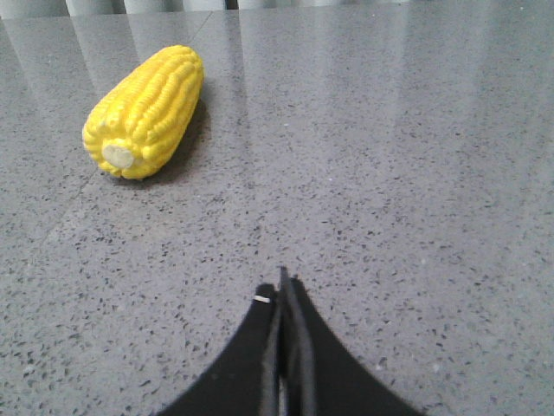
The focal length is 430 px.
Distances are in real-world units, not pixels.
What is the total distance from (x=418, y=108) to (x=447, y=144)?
0.187ft

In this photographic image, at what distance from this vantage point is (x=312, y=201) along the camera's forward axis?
0.234 metres

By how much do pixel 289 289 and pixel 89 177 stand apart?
0.203m

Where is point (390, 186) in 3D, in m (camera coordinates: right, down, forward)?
(0.066, -0.006, 0.242)

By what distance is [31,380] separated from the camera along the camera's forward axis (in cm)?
15.4

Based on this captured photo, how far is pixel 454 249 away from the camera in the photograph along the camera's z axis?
19.8cm

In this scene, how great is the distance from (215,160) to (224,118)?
65mm

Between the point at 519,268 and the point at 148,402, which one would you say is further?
the point at 519,268

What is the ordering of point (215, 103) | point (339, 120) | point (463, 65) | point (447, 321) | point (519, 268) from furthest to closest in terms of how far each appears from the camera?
1. point (463, 65)
2. point (215, 103)
3. point (339, 120)
4. point (519, 268)
5. point (447, 321)

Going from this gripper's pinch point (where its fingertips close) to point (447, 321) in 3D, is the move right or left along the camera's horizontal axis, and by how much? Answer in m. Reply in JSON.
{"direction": "right", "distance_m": 0.064}

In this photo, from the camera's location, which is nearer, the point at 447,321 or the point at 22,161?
the point at 447,321

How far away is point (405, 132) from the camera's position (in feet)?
0.967

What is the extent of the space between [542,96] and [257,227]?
259 millimetres

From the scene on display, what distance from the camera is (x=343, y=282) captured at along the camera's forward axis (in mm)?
185

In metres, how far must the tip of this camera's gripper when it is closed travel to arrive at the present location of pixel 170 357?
0.065

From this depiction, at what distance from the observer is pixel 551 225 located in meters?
0.209

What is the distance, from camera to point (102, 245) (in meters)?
0.213

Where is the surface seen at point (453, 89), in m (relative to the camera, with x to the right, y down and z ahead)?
(0.146, -0.088, 0.350)

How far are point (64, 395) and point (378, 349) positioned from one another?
11.2 cm

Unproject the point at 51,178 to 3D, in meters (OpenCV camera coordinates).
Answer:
(-0.139, -0.012, 0.268)

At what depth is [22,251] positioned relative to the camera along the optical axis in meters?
0.213

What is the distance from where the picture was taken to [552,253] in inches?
7.60

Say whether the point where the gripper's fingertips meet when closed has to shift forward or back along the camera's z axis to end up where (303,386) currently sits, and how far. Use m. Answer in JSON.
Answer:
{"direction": "back", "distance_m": 0.049}

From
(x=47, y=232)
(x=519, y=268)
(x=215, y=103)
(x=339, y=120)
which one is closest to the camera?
(x=519, y=268)

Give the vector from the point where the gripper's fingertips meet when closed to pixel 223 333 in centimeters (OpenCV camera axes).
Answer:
(-2.3, 2.1, 5.0)

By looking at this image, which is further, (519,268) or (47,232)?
(47,232)

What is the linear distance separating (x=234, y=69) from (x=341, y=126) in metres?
0.163
